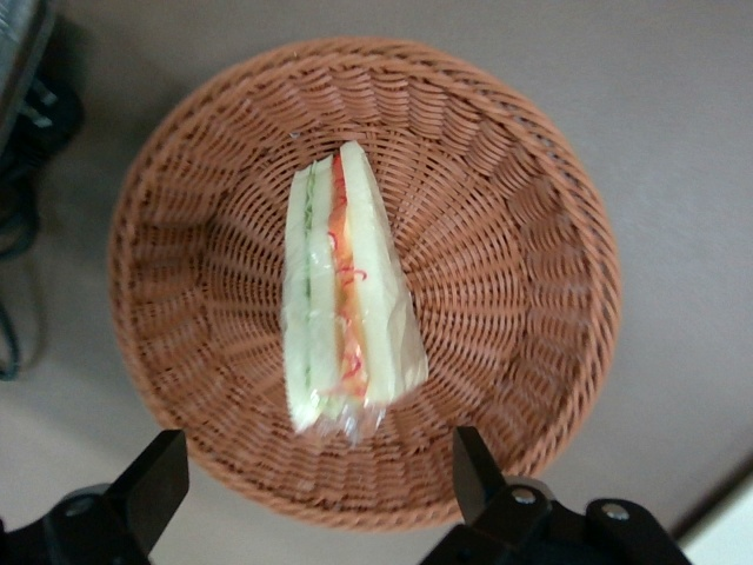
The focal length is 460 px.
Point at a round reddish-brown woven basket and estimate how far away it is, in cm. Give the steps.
Position in the image: (502, 236)
Opposite edges: (145, 402), (578, 161)
Apparent span = √((578 - 145)² + (402 - 161)²) = 496 px
Real span ≈ 28.8 cm
Depth = focal length · real span / apparent span = 460 · 28.8 / 496 = 26.7 cm
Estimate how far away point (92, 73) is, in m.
0.291
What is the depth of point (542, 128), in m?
0.223
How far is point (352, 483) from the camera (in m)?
0.313
